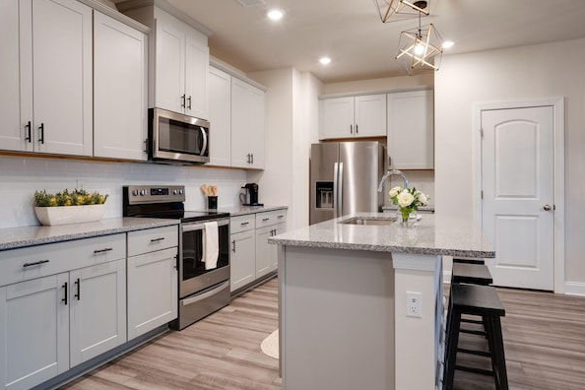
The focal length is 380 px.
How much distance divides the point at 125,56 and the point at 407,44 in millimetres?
2814

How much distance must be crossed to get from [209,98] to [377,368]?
3.00 meters

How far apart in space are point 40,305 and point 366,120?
4.27m

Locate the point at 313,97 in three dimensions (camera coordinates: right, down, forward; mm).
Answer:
(296, -1367, 5262)

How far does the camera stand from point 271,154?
494 cm

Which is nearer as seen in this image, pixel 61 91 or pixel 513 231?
pixel 61 91

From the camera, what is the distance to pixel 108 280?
7.85 ft

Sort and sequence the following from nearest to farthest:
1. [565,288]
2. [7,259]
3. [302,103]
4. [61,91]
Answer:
[7,259], [61,91], [565,288], [302,103]

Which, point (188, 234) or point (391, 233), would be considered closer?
point (391, 233)

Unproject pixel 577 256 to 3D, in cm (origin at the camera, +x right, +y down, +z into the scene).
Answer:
(303, 65, 399)

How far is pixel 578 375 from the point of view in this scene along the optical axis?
7.52 feet

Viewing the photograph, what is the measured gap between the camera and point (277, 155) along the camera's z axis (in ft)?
16.1

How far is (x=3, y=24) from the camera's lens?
210 centimetres

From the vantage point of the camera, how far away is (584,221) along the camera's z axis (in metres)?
3.96

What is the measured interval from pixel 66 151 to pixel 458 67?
13.3 ft

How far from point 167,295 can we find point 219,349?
574 millimetres

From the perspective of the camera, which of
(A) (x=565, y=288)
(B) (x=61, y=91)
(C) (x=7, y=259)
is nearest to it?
(C) (x=7, y=259)

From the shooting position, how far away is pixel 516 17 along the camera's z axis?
11.2 feet

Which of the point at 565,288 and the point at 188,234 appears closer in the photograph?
the point at 188,234

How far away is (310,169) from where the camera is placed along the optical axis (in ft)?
17.0

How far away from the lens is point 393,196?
7.90ft

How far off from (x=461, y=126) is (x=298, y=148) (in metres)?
1.96

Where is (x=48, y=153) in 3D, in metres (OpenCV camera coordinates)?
(-1.51, -0.26, 2.36)
